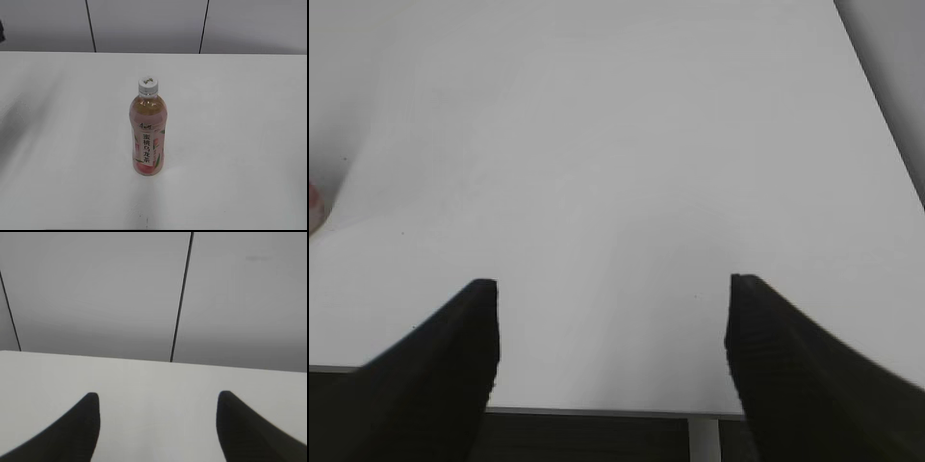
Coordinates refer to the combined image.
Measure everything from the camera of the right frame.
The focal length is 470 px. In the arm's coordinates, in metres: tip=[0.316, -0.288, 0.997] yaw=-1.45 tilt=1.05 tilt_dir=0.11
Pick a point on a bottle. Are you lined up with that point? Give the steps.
Bottle: pixel (314, 204)
Going straight down, the gripper lands at: (600, 460)
Offset right in the picture ≈ -0.250 m
Offset up in the picture ≈ 0.202 m
Picture right, in the arm's axes = (cos(yaw), sin(yaw)) = (cos(-1.45), sin(-1.45)) = (0.121, -0.993)
Picture up, in the arm's axes = (-sin(yaw), cos(yaw)) = (0.993, 0.121)
Move = offset right × picture right + offset up × picture up = -0.250 × (0.121, -0.993) + 0.202 × (0.993, 0.121) = (0.170, 0.273) m
Goal = tip + move = (0.316, -0.288) + (0.170, 0.273) = (0.486, -0.015) m
Length of the move = √(0.170² + 0.273²) = 0.322 m
Lined up (within 0.02 m)? 0.322 ≥ 0.02, so no
